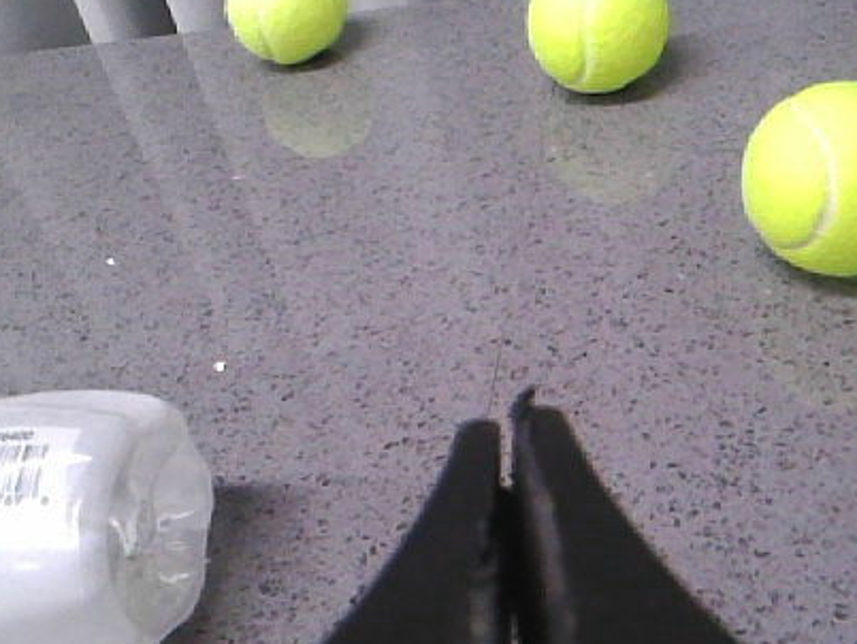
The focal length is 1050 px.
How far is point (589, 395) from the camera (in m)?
0.34
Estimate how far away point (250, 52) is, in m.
0.65
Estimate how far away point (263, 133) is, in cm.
55.5
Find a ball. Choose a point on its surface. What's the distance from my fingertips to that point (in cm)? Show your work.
Where the fingertips would meet: at (521, 493), depth: about 11.7 cm
Ball: at (845, 161), depth: about 33.5 cm
Ahead = object depth - fingertip depth = 33.5 - 11.7 = 21.8 cm
Right of the fingertips: about 10.9 cm
Down from the fingertips: about -4.6 cm
Total distance = sqrt(ahead^2 + right^2 + down^2) = sqrt(21.8^2 + 10.9^2 + (-4.6)^2) = 24.8 cm
